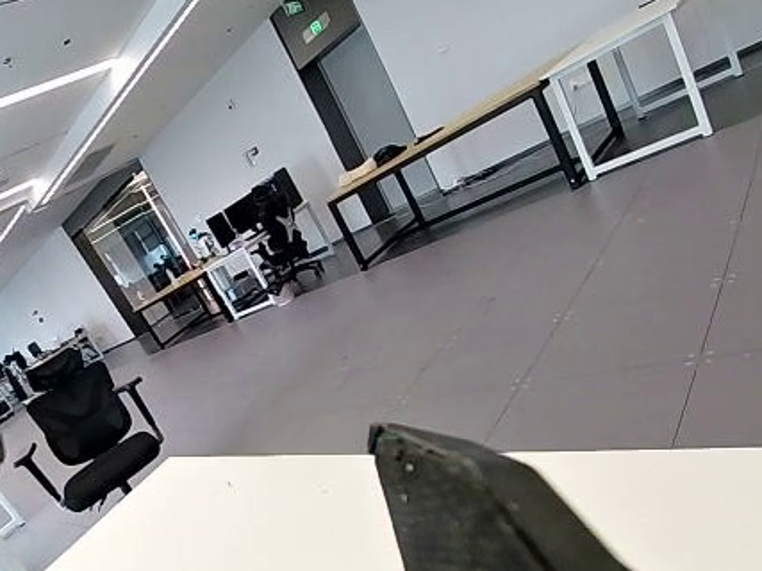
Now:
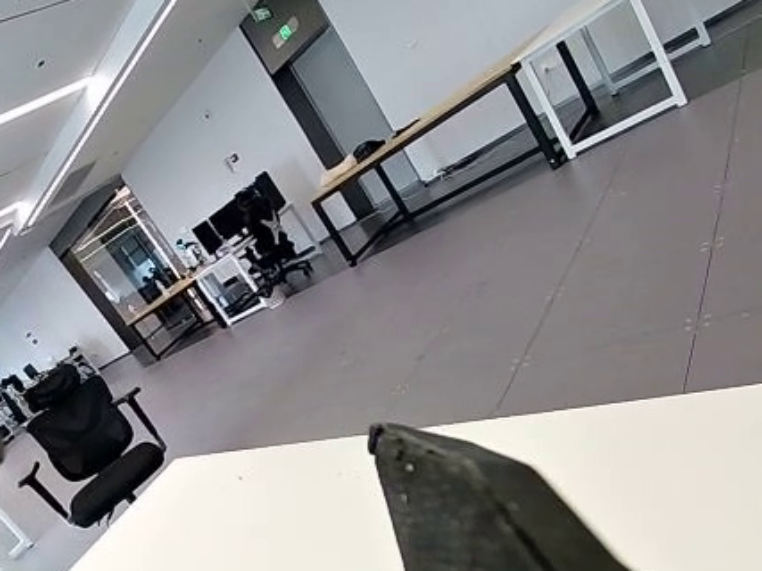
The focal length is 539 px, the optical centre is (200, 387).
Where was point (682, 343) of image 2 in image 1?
[682, 378]
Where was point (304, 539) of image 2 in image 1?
[285, 554]
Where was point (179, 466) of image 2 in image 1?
[174, 465]
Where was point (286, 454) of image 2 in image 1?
[277, 464]
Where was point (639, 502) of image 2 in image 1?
hidden
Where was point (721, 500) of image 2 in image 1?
[686, 562]
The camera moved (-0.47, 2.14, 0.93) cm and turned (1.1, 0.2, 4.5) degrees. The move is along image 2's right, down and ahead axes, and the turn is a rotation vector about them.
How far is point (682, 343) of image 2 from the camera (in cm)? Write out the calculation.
Match in image 1: (682, 378)
Lens distortion: small
Corrected for the turn = (682, 378) rotated by (-1.1, -0.2, -4.5) degrees = (676, 351)
Shift in y = 351 - 343 = 8 px, too small to triangulate
Estimated depth ≈ 135.8 cm
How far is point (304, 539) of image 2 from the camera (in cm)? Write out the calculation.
Match in image 1: (285, 554)
Lens distortion: small
Corrected for the turn = (285, 554) rotated by (-1.1, -0.2, -4.5) degrees = (297, 558)
Shift in y = 558 - 539 = 19 px
Pixels from centre = 558 - 387 = 171 px
Depth = (focal length × move down - pixels from centre × move ahead) / shift = (539 × 2.14 - 171 × 0.93) / 19 = (1153.46 - 159.03) / 19 = 994.43 / 19 = 52.3 cm
